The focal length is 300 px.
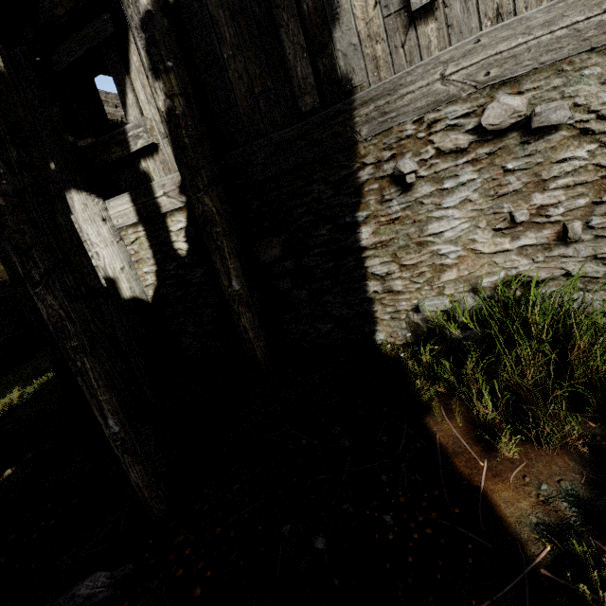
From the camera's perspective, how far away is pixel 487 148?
288 cm

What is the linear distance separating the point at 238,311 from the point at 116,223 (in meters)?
2.41

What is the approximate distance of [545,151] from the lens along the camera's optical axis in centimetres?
274

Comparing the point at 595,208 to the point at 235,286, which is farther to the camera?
the point at 235,286

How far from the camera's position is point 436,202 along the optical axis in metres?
3.19

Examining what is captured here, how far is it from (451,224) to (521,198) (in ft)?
2.08

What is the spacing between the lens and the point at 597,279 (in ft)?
9.55

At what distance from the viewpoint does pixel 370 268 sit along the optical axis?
364cm

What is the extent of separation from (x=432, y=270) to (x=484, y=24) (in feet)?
7.15

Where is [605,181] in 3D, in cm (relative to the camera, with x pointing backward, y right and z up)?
(-267, 266, 107)

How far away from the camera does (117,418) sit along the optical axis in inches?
96.0

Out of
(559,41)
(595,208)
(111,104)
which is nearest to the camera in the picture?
(559,41)

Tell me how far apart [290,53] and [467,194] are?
2292 mm

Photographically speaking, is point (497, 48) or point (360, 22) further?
point (360, 22)

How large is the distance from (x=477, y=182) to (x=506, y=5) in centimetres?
136

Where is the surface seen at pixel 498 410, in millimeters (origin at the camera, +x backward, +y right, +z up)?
(-2551, 1646, -905)

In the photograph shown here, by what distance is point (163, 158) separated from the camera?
160 inches

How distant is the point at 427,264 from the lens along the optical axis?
3.43 metres

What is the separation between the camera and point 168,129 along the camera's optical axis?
3531mm

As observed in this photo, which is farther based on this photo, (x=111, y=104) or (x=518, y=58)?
(x=111, y=104)

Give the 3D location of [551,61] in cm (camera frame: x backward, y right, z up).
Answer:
(-249, 205, 199)

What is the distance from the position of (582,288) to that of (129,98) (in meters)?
5.60

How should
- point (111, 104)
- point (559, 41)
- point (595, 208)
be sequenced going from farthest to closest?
point (111, 104)
point (595, 208)
point (559, 41)
